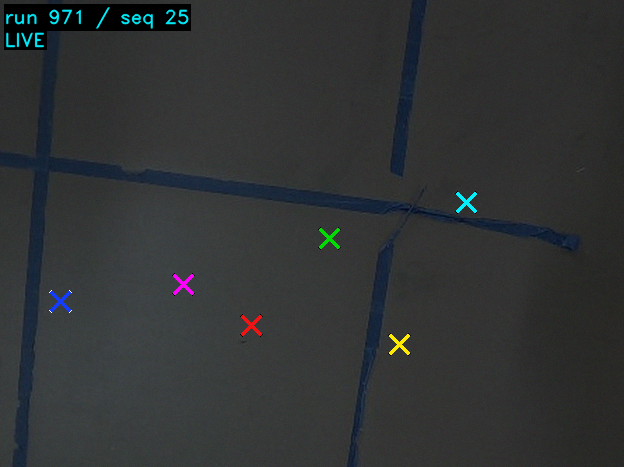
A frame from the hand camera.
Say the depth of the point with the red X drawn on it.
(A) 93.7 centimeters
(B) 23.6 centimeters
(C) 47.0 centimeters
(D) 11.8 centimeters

C

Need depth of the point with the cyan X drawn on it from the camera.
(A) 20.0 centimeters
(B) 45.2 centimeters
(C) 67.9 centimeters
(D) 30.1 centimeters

B

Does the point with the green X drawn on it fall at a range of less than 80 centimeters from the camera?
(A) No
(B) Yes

B

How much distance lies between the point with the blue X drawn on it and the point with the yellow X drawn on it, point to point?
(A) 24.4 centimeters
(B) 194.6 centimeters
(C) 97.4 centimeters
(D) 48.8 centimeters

A

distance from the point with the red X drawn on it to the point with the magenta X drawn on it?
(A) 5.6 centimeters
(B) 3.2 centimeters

A

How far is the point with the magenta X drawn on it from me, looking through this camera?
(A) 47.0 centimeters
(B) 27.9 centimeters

A

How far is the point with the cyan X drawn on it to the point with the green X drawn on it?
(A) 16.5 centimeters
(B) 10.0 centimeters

B

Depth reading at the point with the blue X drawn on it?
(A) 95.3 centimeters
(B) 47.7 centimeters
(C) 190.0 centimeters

B

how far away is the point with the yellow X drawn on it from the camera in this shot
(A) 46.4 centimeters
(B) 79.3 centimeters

A

